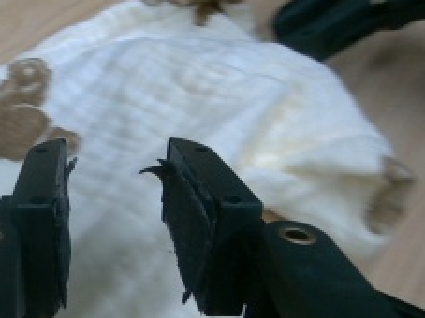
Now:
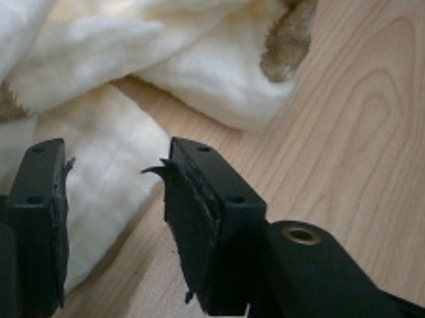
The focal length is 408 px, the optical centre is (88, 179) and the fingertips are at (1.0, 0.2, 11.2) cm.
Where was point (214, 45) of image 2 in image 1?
[329, 197]
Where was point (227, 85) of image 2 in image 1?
[334, 226]
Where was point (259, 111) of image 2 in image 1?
[357, 250]
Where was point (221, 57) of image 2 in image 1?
[333, 206]
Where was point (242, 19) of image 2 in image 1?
[352, 182]
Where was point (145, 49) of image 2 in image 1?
[282, 192]
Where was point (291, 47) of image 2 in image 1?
[389, 211]
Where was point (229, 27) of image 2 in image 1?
[341, 186]
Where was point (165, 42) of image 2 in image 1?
[295, 189]
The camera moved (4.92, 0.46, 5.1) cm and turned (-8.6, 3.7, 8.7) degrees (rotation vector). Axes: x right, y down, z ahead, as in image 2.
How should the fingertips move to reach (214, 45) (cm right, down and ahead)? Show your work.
Same point in image 1: (329, 197)
Lens distortion: small
Corrected for the turn = (329, 197) rotated by (8.6, -3.7, -8.7) degrees = (293, 102)
Shift in x = 293 - 214 = 79 px
Pixels from centre = 293 - 88 = 205 px
Depth = (focal length * move right - pixels from centre * move ahead) / shift = (408 * 4.92 - 205 * 5.1) / 79 = (2007.36 - 1045.5) / 79 = 961.86 / 79 = 12.2 cm
Right of the camera = (x - centre x) * depth / focal length = (214 - 88) * 12.2 / 408 = 3.8 cm
Down from the camera = (y - centre y) * depth / focal length = (45 - 179) * 12.2 / 408 = -4.0 cm
Offset = (right, down, depth) - fingertips = (3.8, -4.0, 12.2) - (1.0, 0.2, 11.2) = (2.8, -4.2, 1.0) cm
Between the fingers? no
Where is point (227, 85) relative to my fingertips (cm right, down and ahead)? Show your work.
Same point in image 1: (334, 226)
Lens distortion: small
Corrected for the turn = (334, 226) rotated by (8.6, -3.7, -8.7) degrees = (299, 130)
Shift in x = 299 - 227 = 72 px
Pixels from centre = 299 - 88 = 211 px
Depth = (focal length * move right - pixels from centre * move ahead) / shift = (408 * 4.92 - 211 * 5.1) / 72 = (2007.36 - 1076.1) / 72 = 931.26 / 72 = 12.9 cm
Right of the camera = (x - centre x) * depth / focal length = (227 - 88) * 12.9 / 408 = 4.4 cm
Down from the camera = (y - centre y) * depth / focal length = (85 - 179) * 12.9 / 408 = -3.0 cm
Offset = (right, down, depth) - fingertips = (4.4, -3.0, 12.9) - (1.0, 0.2, 11.2) = (3.4, -3.2, 1.7) cm
Between the fingers? no
